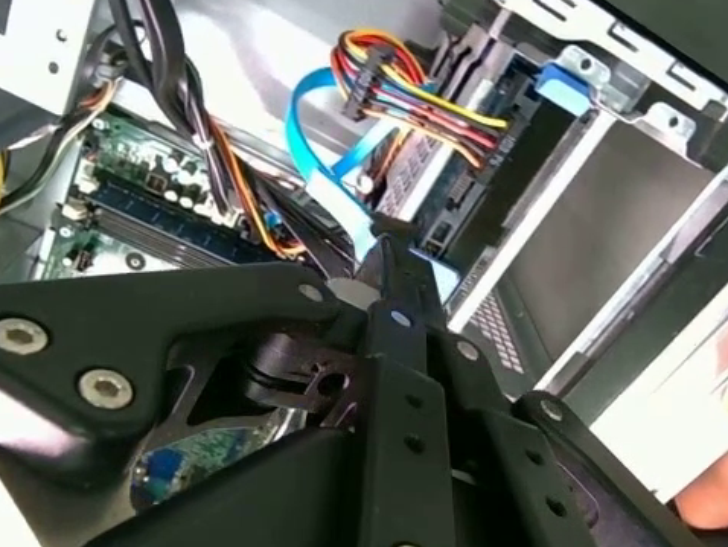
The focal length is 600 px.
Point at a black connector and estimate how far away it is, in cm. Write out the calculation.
Position in the image: (379, 55)
Edges: (350, 117), (384, 46)
Apparent span = sqrt((384 - 350)**2 + (117 - 46)**2) = 79 px
True span ~ 2.4 cm
Distance from the camera = focal length * true span / apparent span = 600 * 2.4 / 79 = 18.2 cm
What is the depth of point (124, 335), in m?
0.079
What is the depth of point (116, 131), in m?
0.333
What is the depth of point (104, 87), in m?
0.300
